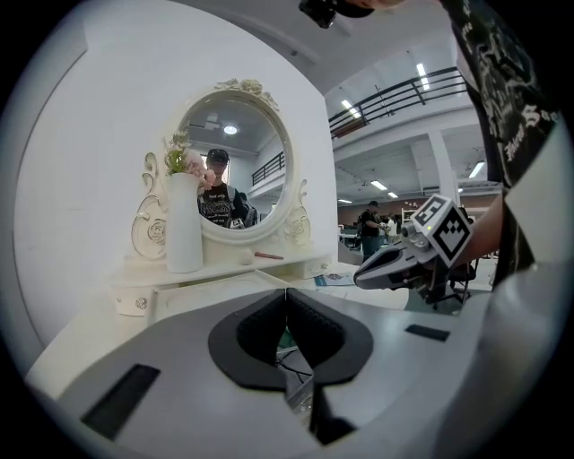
> which one is more distant the surface at (x=178, y=187) or the surface at (x=230, y=145)
The surface at (x=230, y=145)
> which one is more distant the surface at (x=337, y=119) or the surface at (x=316, y=132)
The surface at (x=337, y=119)
> which one is more distant the surface at (x=272, y=184) or the surface at (x=351, y=298)
The surface at (x=272, y=184)
> Camera-to-surface at (x=297, y=161) range?
578 mm
> Using depth, how far is the surface at (x=337, y=119) from the surface at (x=297, y=161)?
3574 mm
> What's the spatial distance between the surface at (x=351, y=298) and the surface at (x=178, y=187)?
522 mm
